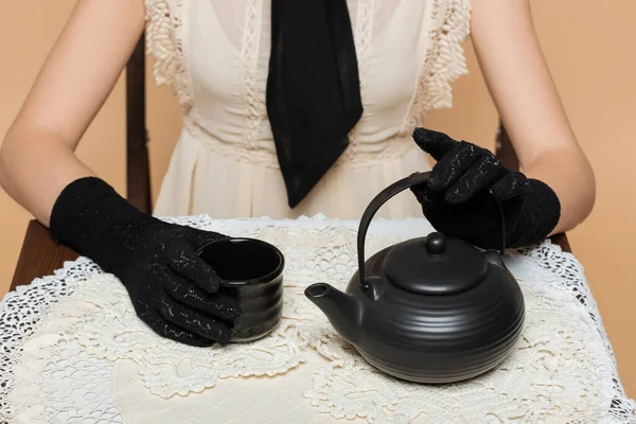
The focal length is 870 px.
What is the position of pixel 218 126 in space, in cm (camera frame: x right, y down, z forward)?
(-17, -15, 151)

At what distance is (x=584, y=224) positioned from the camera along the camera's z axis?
2.52 metres

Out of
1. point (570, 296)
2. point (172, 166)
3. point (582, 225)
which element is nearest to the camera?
point (570, 296)

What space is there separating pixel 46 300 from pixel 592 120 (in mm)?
2050

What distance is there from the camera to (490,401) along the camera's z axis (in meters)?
0.81

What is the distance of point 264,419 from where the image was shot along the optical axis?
79 centimetres

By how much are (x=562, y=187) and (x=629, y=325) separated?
3.73 feet

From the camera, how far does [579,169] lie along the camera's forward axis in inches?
49.7

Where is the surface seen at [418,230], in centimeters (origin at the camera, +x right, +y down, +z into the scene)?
(13, 2, 115)

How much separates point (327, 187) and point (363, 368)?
0.69 meters

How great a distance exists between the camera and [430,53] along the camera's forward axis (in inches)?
56.9

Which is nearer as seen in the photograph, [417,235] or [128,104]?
[417,235]

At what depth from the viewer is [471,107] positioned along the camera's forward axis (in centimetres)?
252

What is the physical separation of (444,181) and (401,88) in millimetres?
584

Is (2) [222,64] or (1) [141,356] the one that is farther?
(2) [222,64]

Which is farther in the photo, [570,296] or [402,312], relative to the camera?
[570,296]

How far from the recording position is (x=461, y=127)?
2506mm

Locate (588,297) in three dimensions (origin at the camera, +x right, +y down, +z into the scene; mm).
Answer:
(307, 97, 983)

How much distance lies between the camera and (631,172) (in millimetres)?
2623

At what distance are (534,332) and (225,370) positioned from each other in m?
0.32

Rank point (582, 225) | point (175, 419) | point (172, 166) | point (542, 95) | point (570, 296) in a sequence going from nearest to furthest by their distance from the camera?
point (175, 419) → point (570, 296) → point (542, 95) → point (172, 166) → point (582, 225)

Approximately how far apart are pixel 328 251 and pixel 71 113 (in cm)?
52

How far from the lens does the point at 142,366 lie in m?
0.86
